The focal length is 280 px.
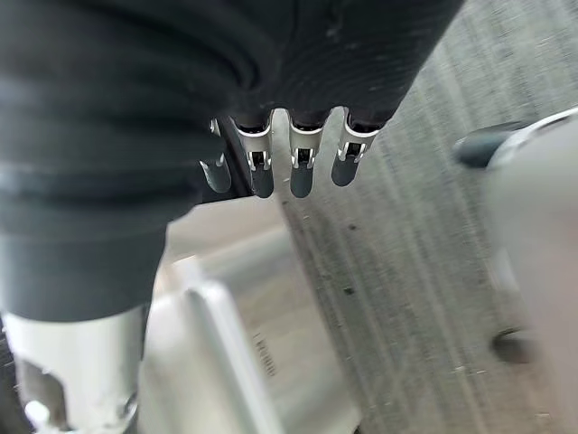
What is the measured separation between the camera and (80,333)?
0.057 metres

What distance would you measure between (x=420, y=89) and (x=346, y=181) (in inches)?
20.21

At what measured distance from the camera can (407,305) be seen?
0.671 meters

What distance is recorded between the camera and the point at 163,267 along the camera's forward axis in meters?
0.197

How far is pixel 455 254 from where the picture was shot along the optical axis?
0.598m

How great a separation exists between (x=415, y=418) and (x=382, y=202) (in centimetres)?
56.3

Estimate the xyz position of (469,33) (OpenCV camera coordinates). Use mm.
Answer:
(344, -352, 507)

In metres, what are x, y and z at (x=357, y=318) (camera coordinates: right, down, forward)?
(0.211, 0.229, 0.744)

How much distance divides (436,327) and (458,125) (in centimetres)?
43.5

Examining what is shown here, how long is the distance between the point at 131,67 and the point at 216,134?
0.023 meters

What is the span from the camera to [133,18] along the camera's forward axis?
4.2 centimetres

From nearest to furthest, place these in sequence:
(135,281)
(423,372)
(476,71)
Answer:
(135,281) < (476,71) < (423,372)

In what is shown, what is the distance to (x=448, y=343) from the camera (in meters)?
0.647

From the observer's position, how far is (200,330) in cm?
20.1

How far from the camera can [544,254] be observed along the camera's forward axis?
0.183 meters

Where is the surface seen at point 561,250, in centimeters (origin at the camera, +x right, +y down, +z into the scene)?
(17.4, 1.2, 17.4)

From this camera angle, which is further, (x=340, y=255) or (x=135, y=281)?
(x=340, y=255)

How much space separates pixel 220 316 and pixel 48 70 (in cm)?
19.8

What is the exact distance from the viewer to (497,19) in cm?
48.5

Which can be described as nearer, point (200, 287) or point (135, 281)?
point (135, 281)

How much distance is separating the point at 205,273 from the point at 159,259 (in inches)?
6.23

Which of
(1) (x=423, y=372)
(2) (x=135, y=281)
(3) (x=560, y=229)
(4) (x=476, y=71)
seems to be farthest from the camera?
(1) (x=423, y=372)

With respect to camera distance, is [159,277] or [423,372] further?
[423,372]
